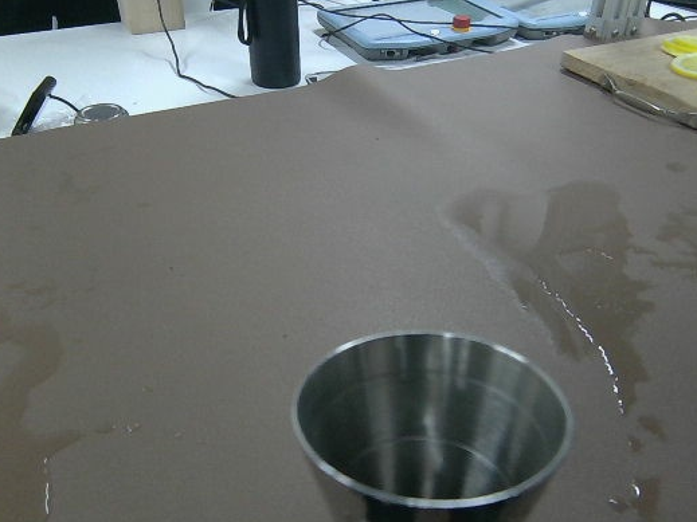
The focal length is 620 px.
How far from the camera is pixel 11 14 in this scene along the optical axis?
1369 mm

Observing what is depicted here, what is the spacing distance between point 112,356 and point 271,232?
129 mm

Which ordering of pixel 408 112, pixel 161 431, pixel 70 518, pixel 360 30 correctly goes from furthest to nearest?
pixel 360 30 > pixel 408 112 > pixel 161 431 > pixel 70 518

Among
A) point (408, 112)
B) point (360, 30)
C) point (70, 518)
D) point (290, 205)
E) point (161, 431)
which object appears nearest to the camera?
point (70, 518)

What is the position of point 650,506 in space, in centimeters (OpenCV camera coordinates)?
(12.1, 9.8, 24.5)

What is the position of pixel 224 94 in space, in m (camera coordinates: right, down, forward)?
(-0.169, -0.229, 0.864)

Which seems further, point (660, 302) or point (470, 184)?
point (470, 184)

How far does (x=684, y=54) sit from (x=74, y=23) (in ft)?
4.262

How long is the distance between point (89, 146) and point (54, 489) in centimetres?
31.8

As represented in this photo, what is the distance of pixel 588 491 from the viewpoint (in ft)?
0.823

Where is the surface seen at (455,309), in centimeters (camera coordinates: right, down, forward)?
(5.9, 2.7, 34.2)

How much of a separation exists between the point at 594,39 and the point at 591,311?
1.686 ft

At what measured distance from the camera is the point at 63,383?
0.979 ft

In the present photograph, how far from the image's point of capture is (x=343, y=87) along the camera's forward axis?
1.972 ft

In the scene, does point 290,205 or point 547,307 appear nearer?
point 547,307

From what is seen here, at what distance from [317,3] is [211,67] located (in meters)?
0.409

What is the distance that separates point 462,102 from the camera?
1.910 ft

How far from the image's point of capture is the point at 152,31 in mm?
1090

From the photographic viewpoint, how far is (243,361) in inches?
12.18

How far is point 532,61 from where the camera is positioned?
68.1 centimetres

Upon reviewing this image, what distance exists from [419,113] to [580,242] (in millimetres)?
221

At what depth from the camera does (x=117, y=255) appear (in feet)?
1.250

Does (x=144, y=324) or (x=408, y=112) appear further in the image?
(x=408, y=112)
